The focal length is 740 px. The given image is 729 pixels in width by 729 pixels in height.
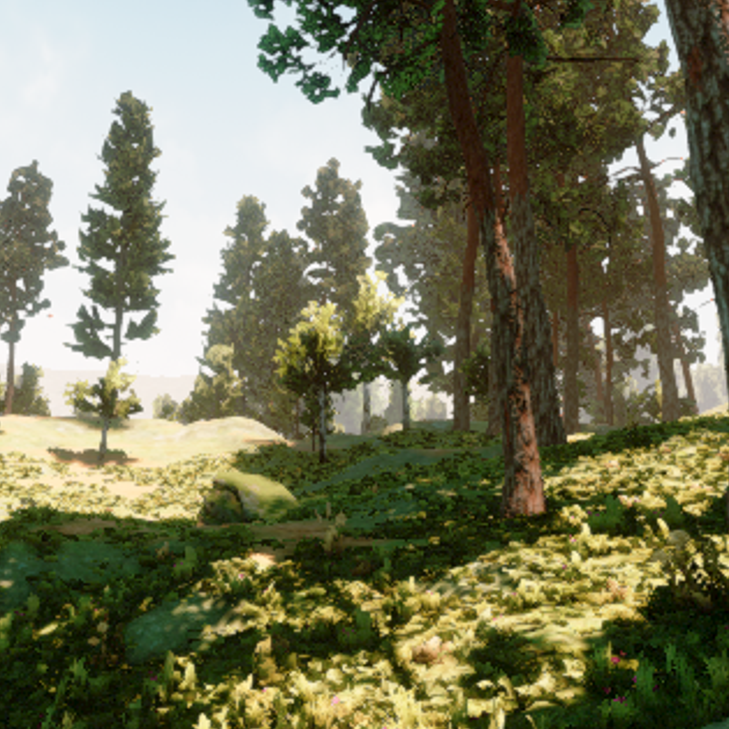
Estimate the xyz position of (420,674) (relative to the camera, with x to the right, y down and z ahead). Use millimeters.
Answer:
(500, 3147, 8538)

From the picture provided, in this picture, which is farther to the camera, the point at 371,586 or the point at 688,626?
the point at 371,586

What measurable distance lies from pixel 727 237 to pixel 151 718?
33.3 ft

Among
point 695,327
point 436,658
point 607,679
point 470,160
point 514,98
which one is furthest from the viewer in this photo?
point 695,327

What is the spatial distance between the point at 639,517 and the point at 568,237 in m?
24.1

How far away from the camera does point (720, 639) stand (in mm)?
7942

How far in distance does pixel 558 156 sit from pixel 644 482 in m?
27.6

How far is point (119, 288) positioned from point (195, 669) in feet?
151

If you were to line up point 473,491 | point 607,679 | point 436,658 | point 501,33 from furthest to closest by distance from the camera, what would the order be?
point 501,33
point 473,491
point 436,658
point 607,679

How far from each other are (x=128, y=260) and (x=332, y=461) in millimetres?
23947

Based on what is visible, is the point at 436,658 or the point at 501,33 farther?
the point at 501,33

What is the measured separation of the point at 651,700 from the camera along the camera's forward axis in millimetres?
6085

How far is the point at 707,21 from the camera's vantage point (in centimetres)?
1171

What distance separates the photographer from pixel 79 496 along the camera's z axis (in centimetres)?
2881

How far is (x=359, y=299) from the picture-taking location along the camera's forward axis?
55.1 m

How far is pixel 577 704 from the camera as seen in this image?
23.8ft

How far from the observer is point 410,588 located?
12.0 metres

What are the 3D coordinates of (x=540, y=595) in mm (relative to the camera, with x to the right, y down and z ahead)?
(2015, 2651, 9778)

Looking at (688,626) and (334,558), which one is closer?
(688,626)

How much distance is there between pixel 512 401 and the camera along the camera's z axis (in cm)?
1469

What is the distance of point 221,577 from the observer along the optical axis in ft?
40.0

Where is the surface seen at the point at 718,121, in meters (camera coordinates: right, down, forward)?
(5.37, -3.82, 11.64)

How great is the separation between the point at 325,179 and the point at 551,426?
50541mm
